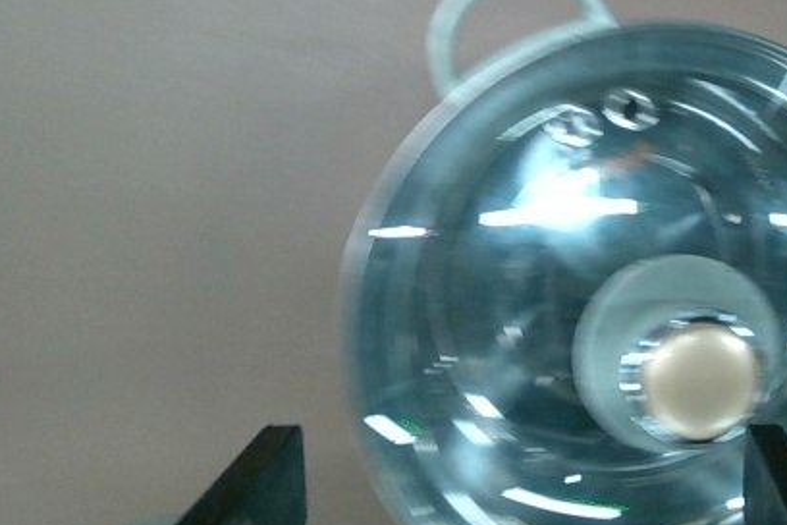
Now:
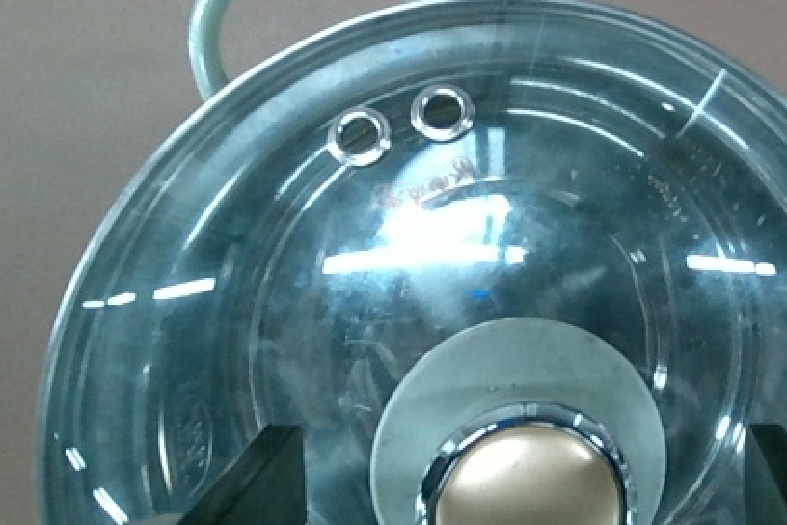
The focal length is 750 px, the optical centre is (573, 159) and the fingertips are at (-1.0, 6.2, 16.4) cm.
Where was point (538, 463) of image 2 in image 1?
[709, 339]
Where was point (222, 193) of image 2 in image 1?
[465, 162]
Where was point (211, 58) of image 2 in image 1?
[452, 60]
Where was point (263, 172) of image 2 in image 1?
[496, 142]
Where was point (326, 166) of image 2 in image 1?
[539, 145]
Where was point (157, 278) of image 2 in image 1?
[414, 221]
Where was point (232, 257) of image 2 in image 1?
[464, 208]
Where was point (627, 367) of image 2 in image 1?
[755, 291]
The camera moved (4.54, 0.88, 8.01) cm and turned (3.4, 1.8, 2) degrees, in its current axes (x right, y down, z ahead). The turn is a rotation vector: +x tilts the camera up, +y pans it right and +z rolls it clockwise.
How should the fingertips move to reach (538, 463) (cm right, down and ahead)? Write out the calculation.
Same point in image 1: (709, 339)
Lens distortion: small
With the camera's turn undone = (709, 339) rotated by (-3.4, -1.8, -2) degrees = (694, 381)
Disparity in x = 694 - 538 = 156 px
Pixels from centre = 694 - 573 = 121 px
Depth = (focal length * move right - pixels from centre * move ahead) / disparity = (750 * 4.54 - 121 * 8.01) / 156 = (3405 - 969.21) / 156 = 2435.79 / 156 = 15.6 cm
Right of the camera = (x - centre x) * depth / focal length = (538 - 573) * 15.6 / 750 = -0.7 cm
Down from the camera = (y - centre y) * depth / focal length = (463 - 159) * 15.6 / 750 = 6.3 cm
Offset = (right, down, depth) - fingertips = (-0.7, 6.3, 15.6) - (-1.0, 6.2, 16.4) = (0.3, 0.1, -0.8) cm
Would closing now pinch that exact spot? yes
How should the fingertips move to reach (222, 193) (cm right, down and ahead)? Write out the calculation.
Same point in image 1: (465, 162)
Lens distortion: small
With the camera's turn undone = (465, 162) rotated by (-3.4, -1.8, -2) degrees = (442, 211)
Disparity in x = 442 - 222 = 220 px
Pixels from centre = 442 - 573 = -131 px
Depth = (focal length * move right - pixels from centre * move ahead) / disparity = (750 * 4.54 - (-131) * 8.01) / 220 = (3405 - (-1049.31)) / 220 = 4454.31 / 220 = 20.2 cm
Right of the camera = (x - centre x) * depth / focal length = (222 - 573) * 20.2 / 750 = -9.5 cm
Down from the camera = (y - centre y) * depth / focal length = (193 - 159) * 20.2 / 750 = 0.9 cm
Offset = (right, down, depth) - fingertips = (-9.5, 0.9, 20.2) - (-1.0, 6.2, 16.4) = (-8.5, -5.3, 3.8) cm
Would closing now pinch that exact spot? no
